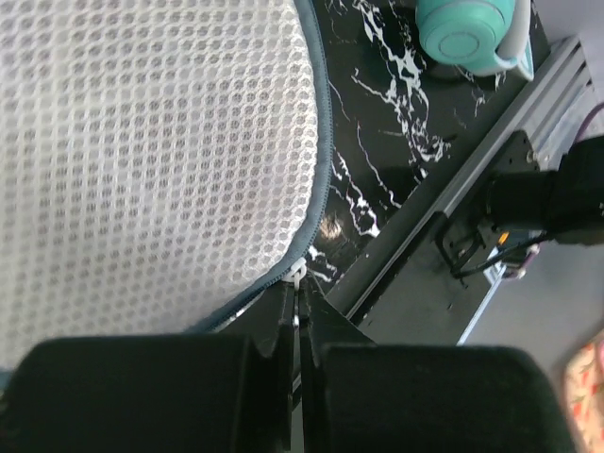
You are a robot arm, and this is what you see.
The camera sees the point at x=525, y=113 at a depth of 0.453 metres.
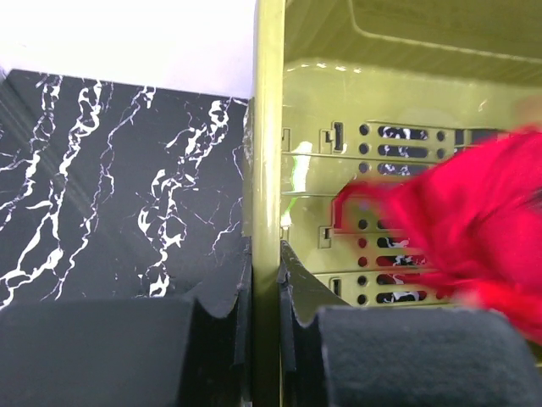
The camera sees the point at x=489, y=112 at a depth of 0.306 metres.
